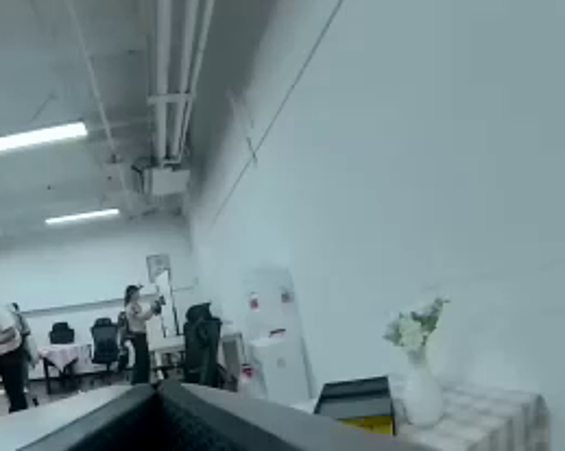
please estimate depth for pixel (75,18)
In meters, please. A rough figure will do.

1.5

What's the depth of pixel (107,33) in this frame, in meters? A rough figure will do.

2.4

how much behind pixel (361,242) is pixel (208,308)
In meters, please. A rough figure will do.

1.6

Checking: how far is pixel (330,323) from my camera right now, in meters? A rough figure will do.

1.8

